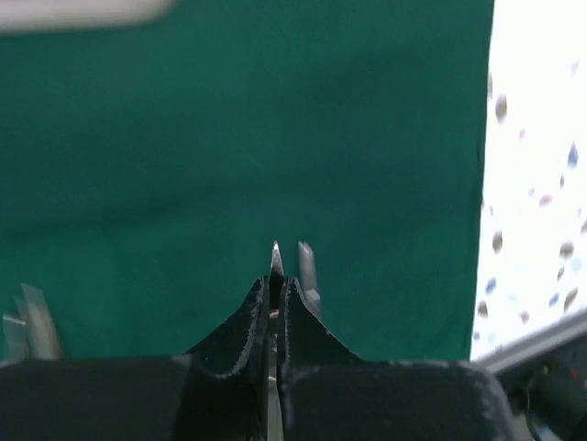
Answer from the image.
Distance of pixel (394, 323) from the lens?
Pixel (394, 323) appears at a camera distance of 31.5 centimetres.
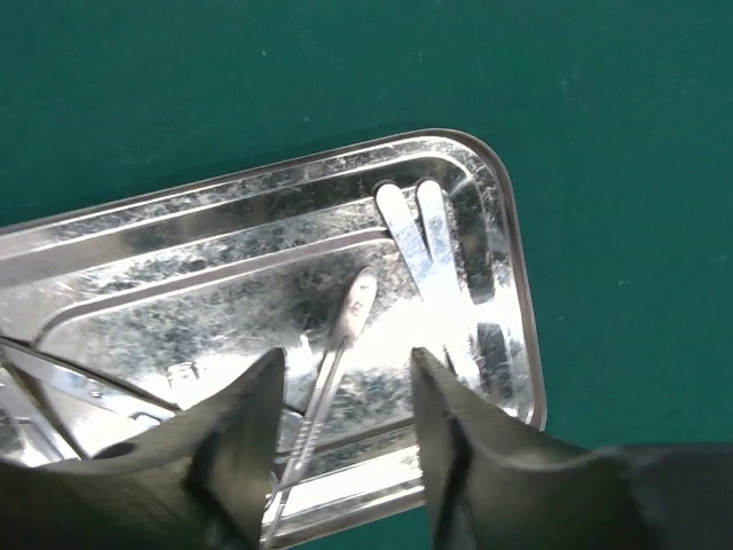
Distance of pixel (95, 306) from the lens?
Pixel (95, 306) appears at a camera distance of 17.8 centimetres.
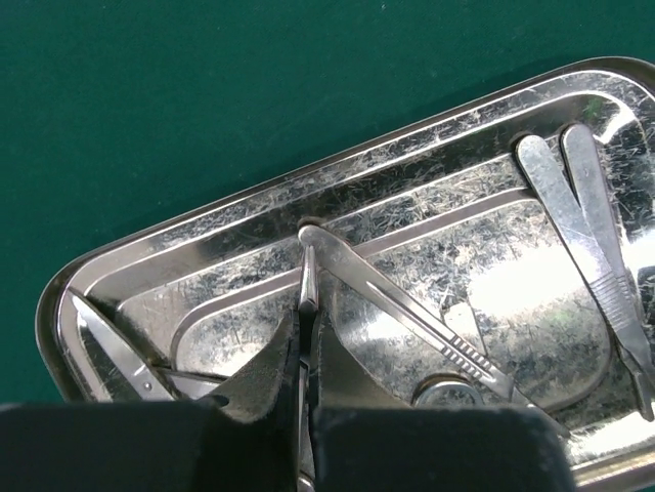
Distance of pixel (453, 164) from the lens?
Pixel (453, 164) appears at a camera distance of 14.3 centimetres.
